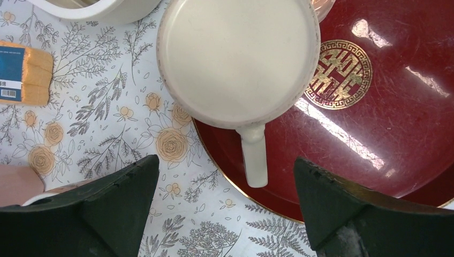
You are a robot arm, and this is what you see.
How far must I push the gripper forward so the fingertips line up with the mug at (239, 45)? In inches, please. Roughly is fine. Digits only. 2
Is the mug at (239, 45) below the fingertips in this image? no
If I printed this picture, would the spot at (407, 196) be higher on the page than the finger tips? no
